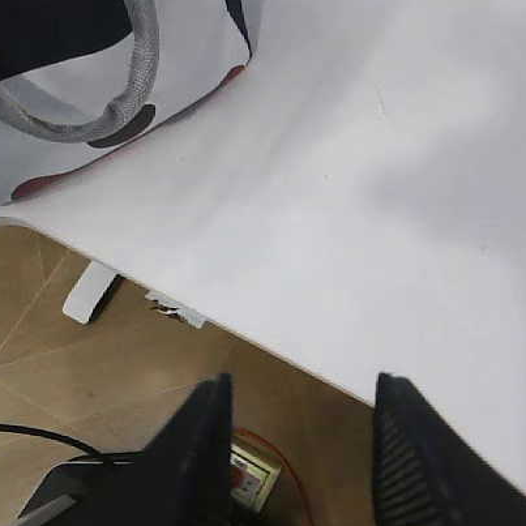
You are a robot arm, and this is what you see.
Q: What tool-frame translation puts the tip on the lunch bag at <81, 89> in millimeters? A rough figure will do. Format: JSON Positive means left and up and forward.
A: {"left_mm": 128, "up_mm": 19, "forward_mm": 319}
